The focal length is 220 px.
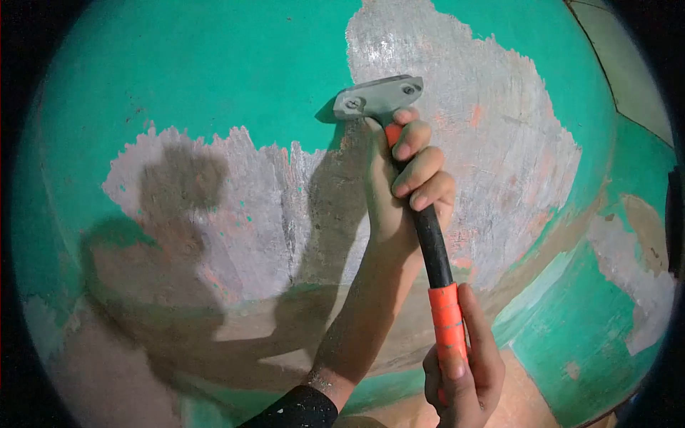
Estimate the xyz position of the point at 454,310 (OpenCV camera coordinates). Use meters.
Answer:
(0.078, 0.065, 0.138)

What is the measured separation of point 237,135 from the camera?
19.1 cm

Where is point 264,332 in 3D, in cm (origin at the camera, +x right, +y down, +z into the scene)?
(-16.4, 21.6, 37.0)

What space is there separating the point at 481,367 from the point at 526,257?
2.118 feet

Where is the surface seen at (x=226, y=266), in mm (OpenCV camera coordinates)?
(-171, 62, 273)

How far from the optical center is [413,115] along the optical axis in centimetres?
16.5

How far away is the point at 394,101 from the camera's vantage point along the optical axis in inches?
6.94

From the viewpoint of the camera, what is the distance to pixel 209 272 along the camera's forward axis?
27.0 cm

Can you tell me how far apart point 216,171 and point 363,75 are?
0.189 m

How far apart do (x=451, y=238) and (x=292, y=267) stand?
0.897 ft

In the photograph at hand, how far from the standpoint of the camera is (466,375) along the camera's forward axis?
11.4 centimetres

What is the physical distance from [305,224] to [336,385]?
0.228m

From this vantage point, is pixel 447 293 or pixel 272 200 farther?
pixel 272 200

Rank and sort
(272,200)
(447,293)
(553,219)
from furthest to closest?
(553,219) > (272,200) > (447,293)

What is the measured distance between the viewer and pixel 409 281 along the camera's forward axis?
0.206m

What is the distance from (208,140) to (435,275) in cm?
24.6

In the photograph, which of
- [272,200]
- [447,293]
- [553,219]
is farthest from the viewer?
[553,219]

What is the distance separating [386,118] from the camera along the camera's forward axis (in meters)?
0.176

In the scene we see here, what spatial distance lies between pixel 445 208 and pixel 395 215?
46 mm

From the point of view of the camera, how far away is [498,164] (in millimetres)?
301

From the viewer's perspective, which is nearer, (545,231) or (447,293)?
(447,293)

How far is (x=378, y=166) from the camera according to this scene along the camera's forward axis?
0.563 ft
